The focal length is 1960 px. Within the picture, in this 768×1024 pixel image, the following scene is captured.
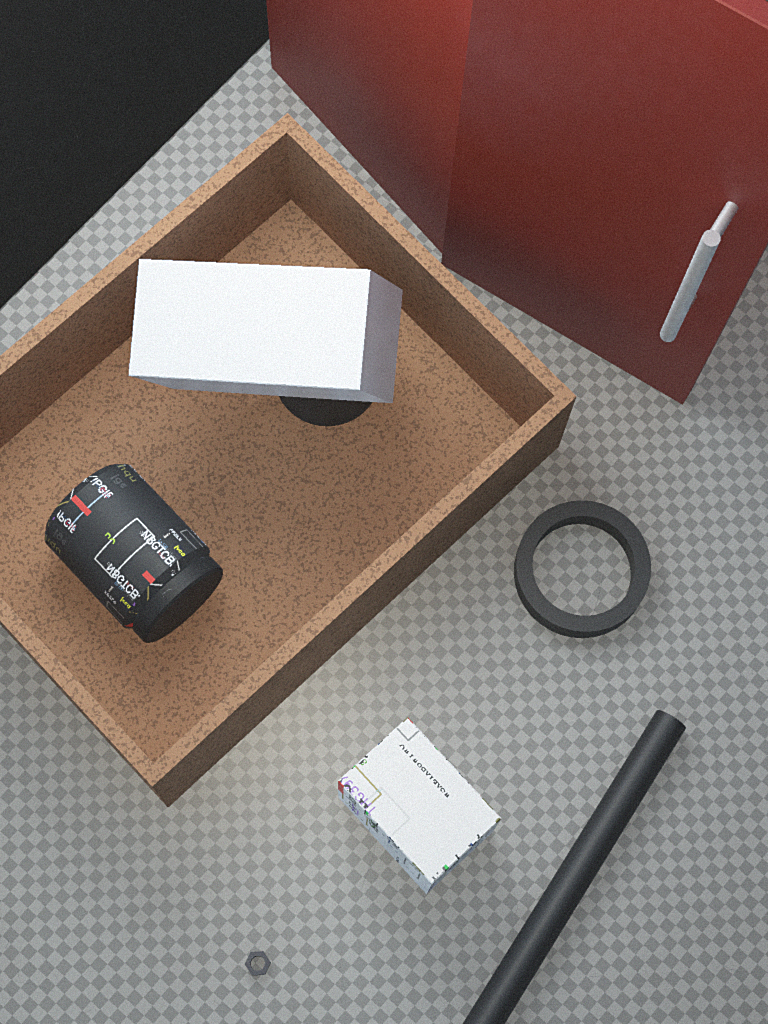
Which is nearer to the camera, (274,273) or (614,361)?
(274,273)

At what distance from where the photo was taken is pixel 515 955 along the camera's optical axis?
137.1 centimetres

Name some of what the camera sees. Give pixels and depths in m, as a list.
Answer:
- box (266, 330): 1.307 m
- jar (132, 552): 1.378 m

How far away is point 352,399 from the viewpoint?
4.487ft

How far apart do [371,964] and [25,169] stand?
95.0 cm

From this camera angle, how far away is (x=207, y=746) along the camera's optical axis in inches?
52.89

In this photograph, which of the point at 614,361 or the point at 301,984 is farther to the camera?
the point at 614,361

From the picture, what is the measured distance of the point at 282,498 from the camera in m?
1.48

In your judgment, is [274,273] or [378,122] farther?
[378,122]

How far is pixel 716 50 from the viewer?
1.04 meters

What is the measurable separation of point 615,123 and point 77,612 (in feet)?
1.81

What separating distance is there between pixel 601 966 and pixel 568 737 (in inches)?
6.50

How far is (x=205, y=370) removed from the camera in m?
1.32

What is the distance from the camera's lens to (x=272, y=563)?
4.801ft

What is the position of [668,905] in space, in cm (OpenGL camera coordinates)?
(20.4, -28.3, -140.5)

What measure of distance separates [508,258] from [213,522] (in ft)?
0.97

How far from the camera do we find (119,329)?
1.48 meters

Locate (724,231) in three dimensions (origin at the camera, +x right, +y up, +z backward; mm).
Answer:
(212, 175, -1218)
